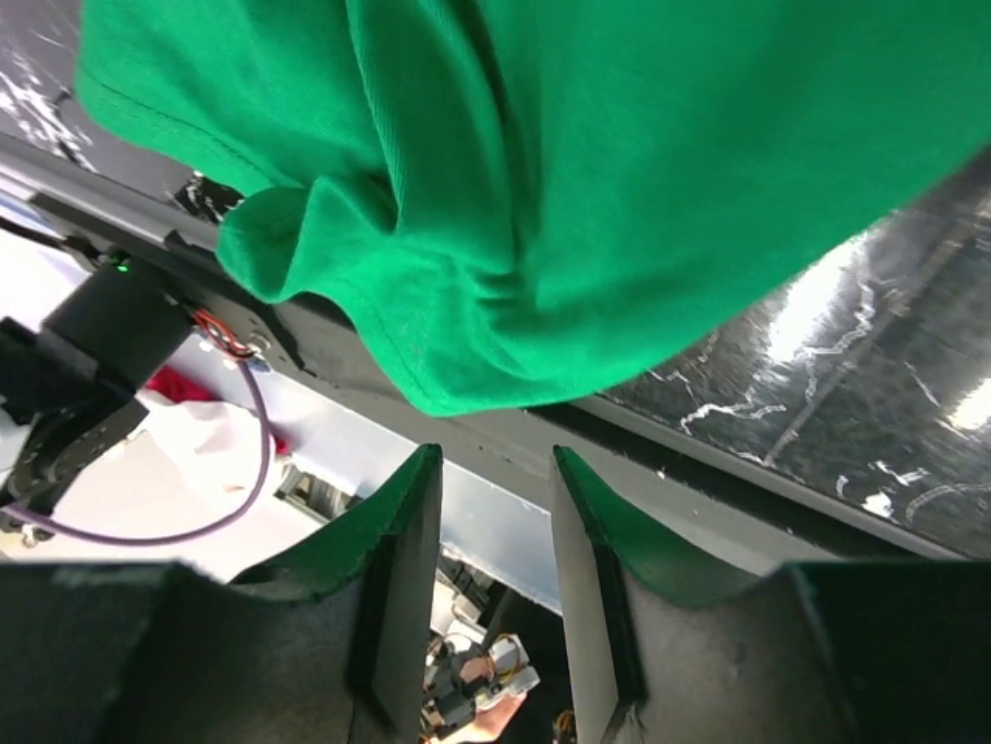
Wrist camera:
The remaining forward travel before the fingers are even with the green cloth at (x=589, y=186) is 17 millimetres.
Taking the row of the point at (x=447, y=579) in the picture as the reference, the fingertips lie above it.
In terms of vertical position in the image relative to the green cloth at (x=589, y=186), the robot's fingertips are further down.
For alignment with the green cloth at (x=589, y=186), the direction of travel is right.
